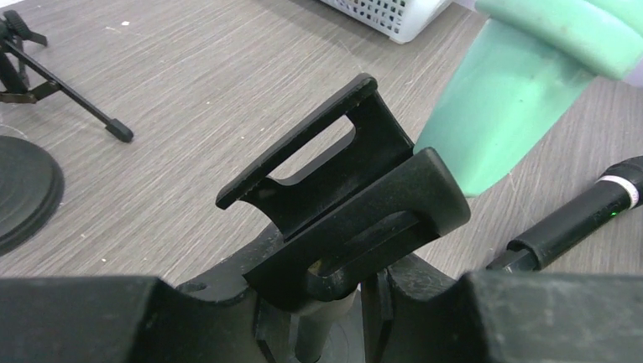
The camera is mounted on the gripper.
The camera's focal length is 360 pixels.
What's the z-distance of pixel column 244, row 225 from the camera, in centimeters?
~29.4 cm

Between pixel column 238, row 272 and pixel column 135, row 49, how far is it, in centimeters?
~39.9 cm

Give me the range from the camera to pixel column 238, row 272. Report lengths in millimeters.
~84 mm

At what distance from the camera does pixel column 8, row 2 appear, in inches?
~16.2 in

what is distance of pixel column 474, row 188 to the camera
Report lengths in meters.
~0.079 m

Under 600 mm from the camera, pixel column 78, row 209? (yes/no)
yes

